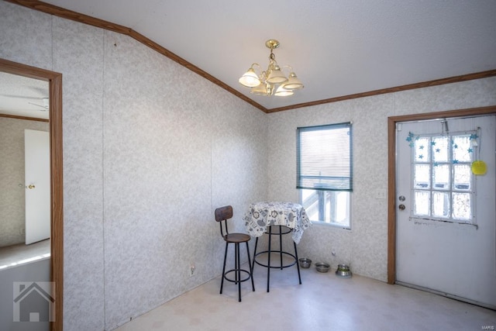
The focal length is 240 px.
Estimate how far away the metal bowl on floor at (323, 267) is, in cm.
341.4
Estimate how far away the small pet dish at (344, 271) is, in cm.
323.4
